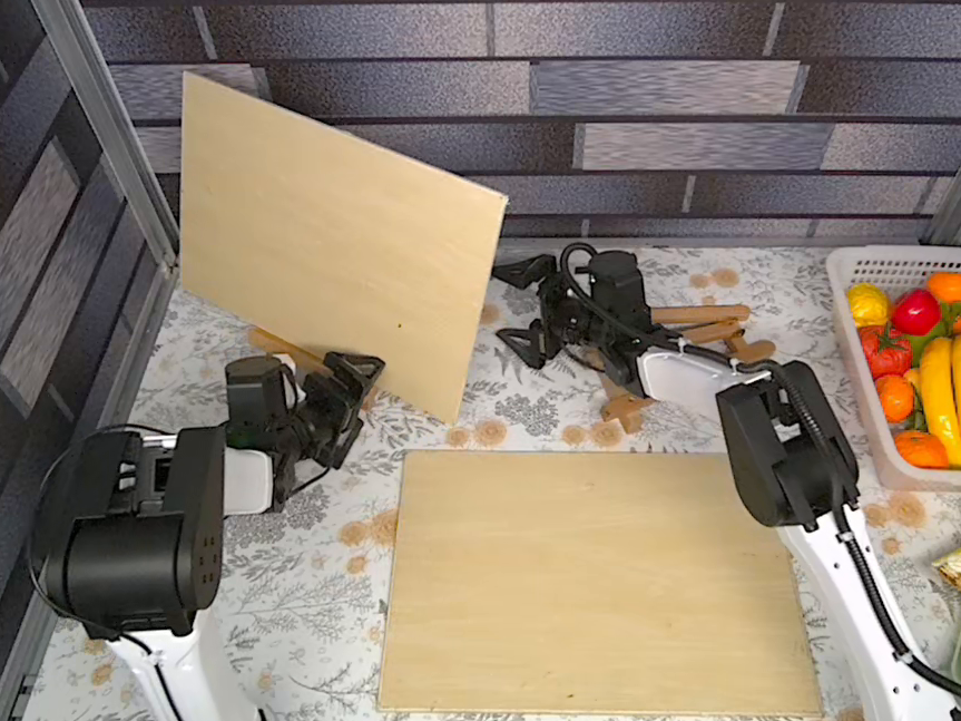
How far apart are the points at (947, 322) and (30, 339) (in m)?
1.130
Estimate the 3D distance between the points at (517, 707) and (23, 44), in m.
0.913
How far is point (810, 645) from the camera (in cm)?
85.5
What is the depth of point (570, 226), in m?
1.265
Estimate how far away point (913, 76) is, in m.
1.066
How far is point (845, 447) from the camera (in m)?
0.719
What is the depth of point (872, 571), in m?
0.687
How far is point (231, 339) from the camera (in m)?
1.125
